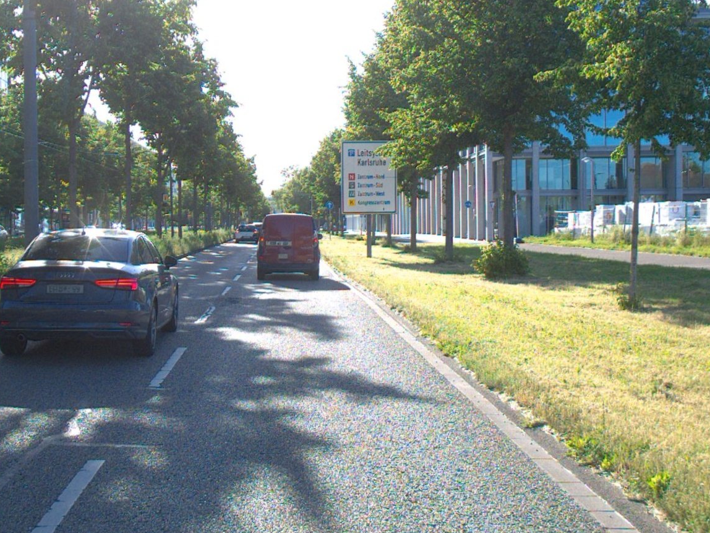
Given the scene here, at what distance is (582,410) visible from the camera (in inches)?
305

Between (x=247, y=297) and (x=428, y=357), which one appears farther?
(x=247, y=297)

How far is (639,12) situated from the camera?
18.1m

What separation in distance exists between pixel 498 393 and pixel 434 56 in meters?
20.8

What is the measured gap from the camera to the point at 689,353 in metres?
11.8

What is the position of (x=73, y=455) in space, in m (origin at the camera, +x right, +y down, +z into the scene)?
(-1.84, 1.18, 6.48)

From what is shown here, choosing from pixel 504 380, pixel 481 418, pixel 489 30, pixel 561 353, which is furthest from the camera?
pixel 489 30

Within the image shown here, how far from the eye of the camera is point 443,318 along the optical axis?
14240 millimetres

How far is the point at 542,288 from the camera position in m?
23.3

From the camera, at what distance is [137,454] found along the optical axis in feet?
21.6

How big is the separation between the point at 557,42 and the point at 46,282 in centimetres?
1892

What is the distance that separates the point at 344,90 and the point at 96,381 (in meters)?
39.2

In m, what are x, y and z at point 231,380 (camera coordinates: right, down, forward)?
(-1.18, 1.04, 9.57)

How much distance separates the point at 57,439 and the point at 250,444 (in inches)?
53.2

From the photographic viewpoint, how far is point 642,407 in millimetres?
7869

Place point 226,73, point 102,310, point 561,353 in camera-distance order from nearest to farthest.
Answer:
1. point 102,310
2. point 561,353
3. point 226,73

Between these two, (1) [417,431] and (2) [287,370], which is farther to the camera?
(2) [287,370]

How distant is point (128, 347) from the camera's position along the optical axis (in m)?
10.5

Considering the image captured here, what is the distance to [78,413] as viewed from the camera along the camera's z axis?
25.8 ft

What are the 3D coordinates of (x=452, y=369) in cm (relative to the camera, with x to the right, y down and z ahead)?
(101, 102, 1050)

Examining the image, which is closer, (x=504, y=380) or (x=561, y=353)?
(x=504, y=380)

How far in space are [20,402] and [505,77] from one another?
1933 centimetres

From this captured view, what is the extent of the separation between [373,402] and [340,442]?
155 centimetres
